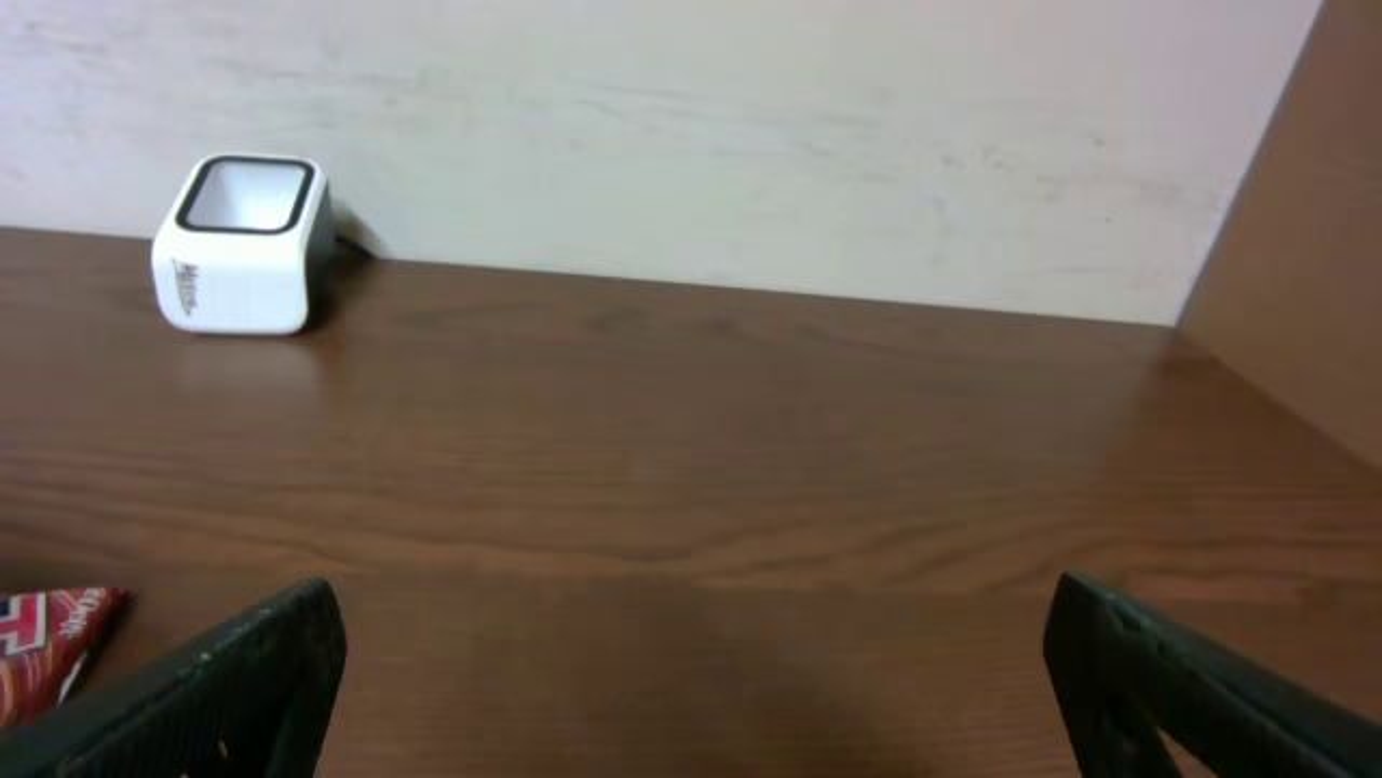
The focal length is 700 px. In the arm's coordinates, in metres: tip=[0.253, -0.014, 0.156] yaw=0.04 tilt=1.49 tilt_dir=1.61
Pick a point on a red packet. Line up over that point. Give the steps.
Red packet: pixel (55, 623)
Where the gripper would land: below the image
Gap right in the image: about -0.207 m
Gap up in the image: about 0.100 m
Image right, in the arm's axes = (cos(yaw), sin(yaw)) = (cos(0.04), sin(0.04)) = (0.999, 0.040)
Image up, in the arm's axes = (-sin(yaw), cos(yaw)) = (-0.040, 0.999)
Move = gap right * image right + gap up * image up = -0.207 * (0.999, 0.040) + 0.100 * (-0.040, 0.999) = (-0.211, 0.092) m
Goal = tip + move = (0.253, -0.014) + (-0.211, 0.092) = (0.042, 0.078) m
Distance to move = sqrt((-0.211)^2 + 0.092^2) = 0.230 m
Lined up before moving (within 0.02 m)? 0.230 >= 0.02, so no
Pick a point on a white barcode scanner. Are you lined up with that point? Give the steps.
White barcode scanner: pixel (247, 234)
Where the gripper would land: below the image
Gap right in the image: about -0.266 m
Gap up in the image: about 0.348 m
Image right, in the arm's axes = (cos(yaw), sin(yaw)) = (cos(0.04), sin(0.04)) = (0.999, 0.040)
Image up, in the arm's axes = (-sin(yaw), cos(yaw)) = (-0.040, 0.999)
Move = gap right * image right + gap up * image up = -0.266 * (0.999, 0.040) + 0.348 * (-0.040, 0.999) = (-0.280, 0.337) m
Goal = tip + move = (0.253, -0.014) + (-0.280, 0.337) = (-0.027, 0.323) m
Distance to move = sqrt((-0.280)^2 + 0.337^2) = 0.438 m
Lined up (within 0.02 m)? 0.438 >= 0.02, so no
